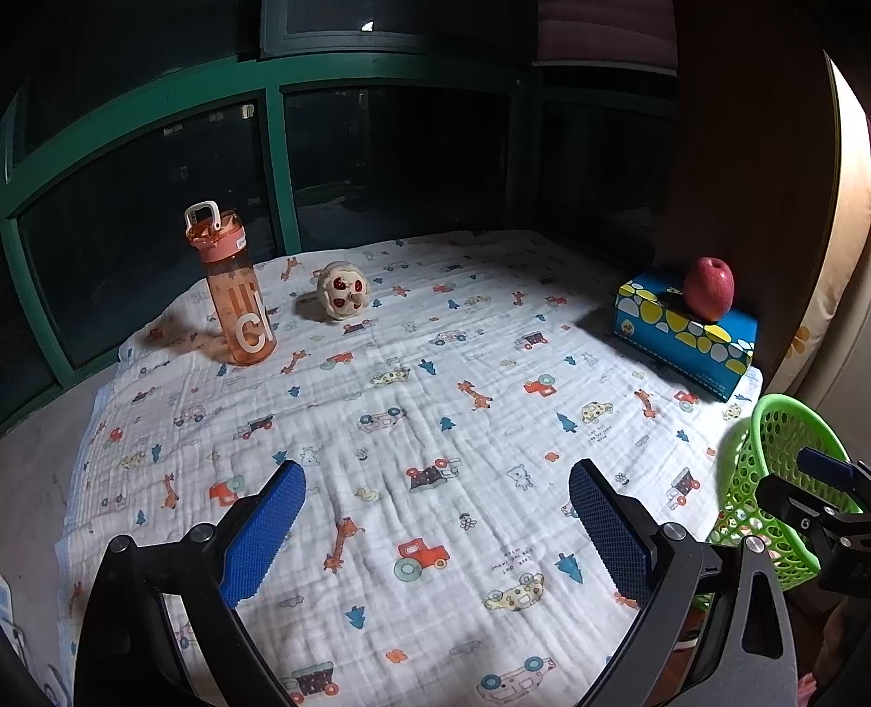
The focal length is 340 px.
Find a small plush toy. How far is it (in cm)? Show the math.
Pixel: (343, 294)
Opposite edges: (319, 302), (364, 275)
Apparent size = sqrt((364 - 319)^2 + (302 - 275)^2) = 52 px
True size: about 8.0 cm
Distance from the camera = focal length * true size / apparent size = 340 * 8.0 / 52 = 52.3 cm
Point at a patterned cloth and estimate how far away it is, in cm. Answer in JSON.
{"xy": [414, 392], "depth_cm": 38.8}
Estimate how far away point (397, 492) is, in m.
0.28
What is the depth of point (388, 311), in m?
0.53
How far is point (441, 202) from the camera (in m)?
0.74
